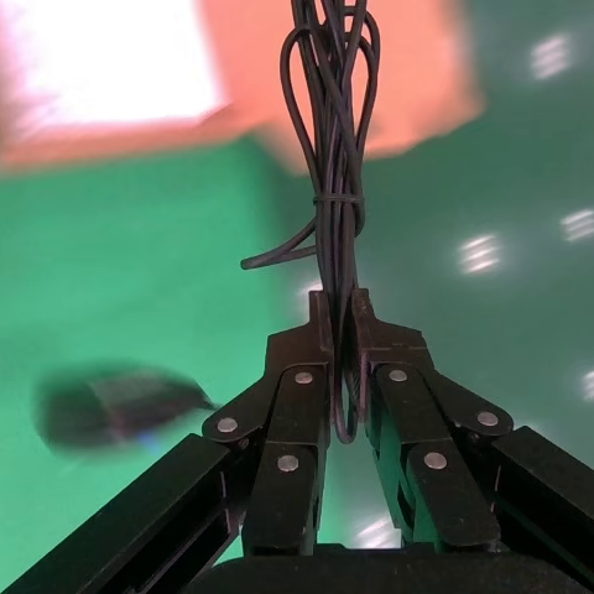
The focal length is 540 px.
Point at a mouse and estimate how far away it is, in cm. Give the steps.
Position in the image: (111, 406)
Endpoints: (34, 416), (204, 391)
Size in the image = sqrt((204 - 34)^2 + (416 - 391)^2) = 172 px
True size ≈ 12.2 cm
Depth = focal length * true size / size in the image = 540 * 12.2 / 172 = 38.3 cm
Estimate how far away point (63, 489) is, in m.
0.366
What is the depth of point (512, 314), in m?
0.650
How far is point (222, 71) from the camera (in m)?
0.442
